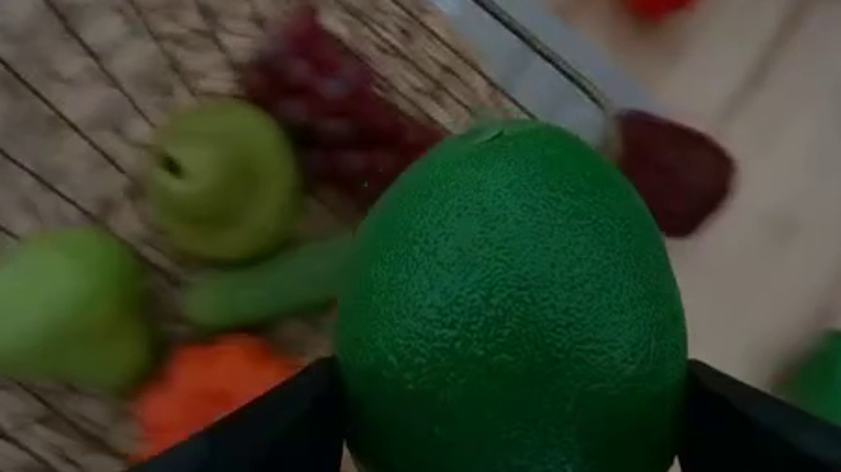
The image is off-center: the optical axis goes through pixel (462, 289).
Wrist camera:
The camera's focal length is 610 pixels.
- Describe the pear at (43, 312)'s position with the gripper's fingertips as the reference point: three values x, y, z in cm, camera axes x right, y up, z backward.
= (-18.4, 0.9, -14.0)
